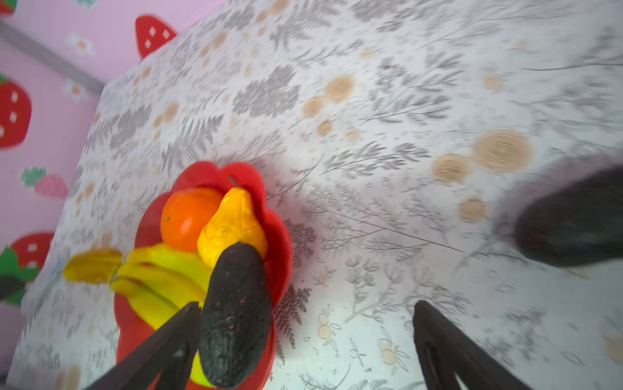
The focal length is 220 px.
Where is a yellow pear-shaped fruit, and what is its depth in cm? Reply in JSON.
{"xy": [232, 226], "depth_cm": 21.0}
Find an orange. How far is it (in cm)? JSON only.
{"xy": [191, 206], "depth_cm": 23.9}
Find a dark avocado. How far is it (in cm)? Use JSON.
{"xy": [237, 313], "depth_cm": 14.9}
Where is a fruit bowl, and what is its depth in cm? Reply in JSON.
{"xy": [202, 175], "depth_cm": 28.6}
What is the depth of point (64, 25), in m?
0.560
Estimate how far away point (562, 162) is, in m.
0.171
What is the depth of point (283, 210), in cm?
26.8
